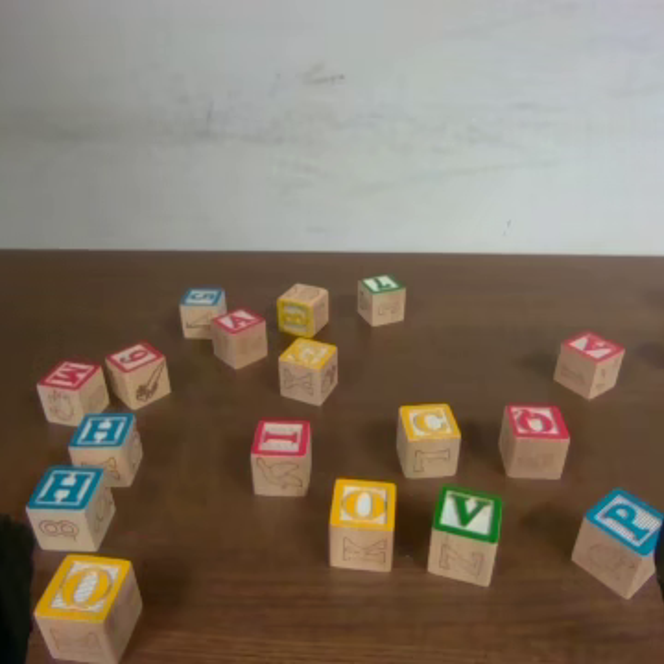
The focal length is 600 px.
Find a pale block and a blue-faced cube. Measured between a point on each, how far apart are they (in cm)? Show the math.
Pale block: pixel (72, 388), depth ≈ 37.1 cm
Blue-faced cube: pixel (72, 506), depth ≈ 28.5 cm
Gap across the image ≈ 6.0 cm
Depth gap = 37.1 - 28.5 = 8.6 cm
Total distance = √(gap across the image² + depth gap²) = √(6.0² + 8.6²) = 10.5 cm
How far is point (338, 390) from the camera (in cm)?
41.5
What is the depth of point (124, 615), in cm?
25.1
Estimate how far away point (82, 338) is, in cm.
48.2
